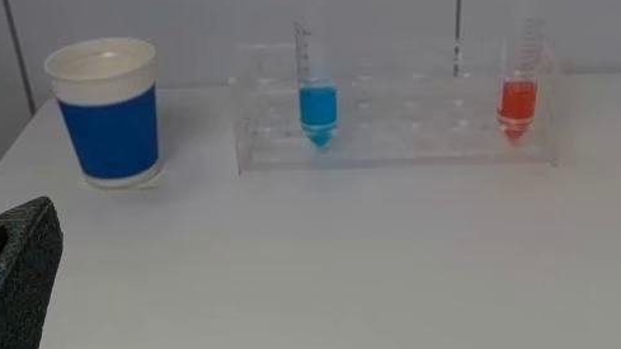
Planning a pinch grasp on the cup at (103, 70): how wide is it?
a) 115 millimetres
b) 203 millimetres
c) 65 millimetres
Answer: c
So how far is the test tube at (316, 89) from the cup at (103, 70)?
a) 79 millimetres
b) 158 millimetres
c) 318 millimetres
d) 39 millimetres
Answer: b
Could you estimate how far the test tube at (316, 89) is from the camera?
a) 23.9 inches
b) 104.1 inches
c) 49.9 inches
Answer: a
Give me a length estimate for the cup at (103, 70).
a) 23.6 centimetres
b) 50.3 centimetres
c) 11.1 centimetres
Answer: c
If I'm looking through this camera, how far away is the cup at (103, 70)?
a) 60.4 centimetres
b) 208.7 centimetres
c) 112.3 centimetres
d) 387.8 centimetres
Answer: a
